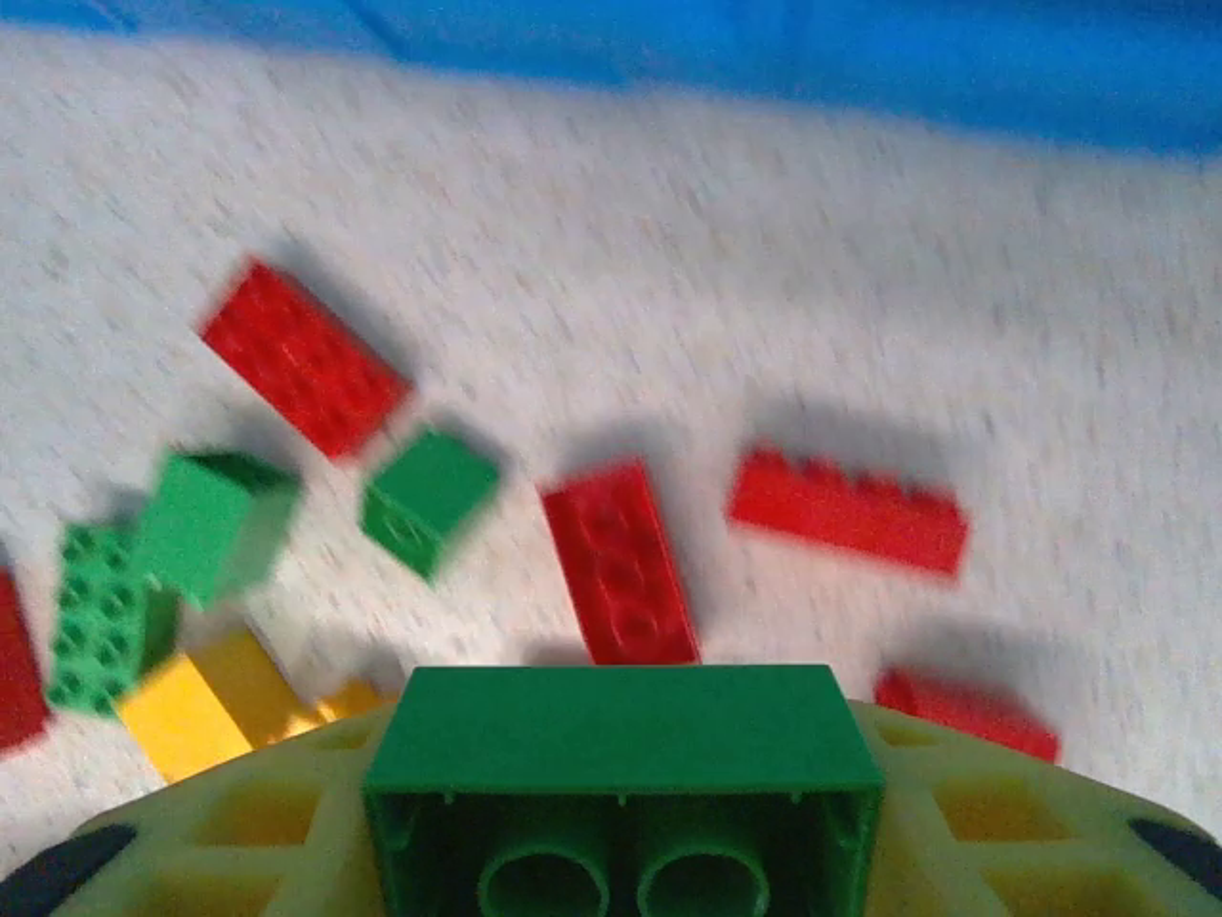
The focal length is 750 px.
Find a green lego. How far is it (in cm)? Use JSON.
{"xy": [652, 791], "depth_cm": 6.6}
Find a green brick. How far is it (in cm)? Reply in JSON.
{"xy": [422, 501], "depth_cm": 22.0}
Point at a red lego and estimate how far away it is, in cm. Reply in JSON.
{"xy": [608, 535], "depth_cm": 21.9}
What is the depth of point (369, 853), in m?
0.066
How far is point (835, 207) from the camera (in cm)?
22.7
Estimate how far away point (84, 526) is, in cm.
24.6
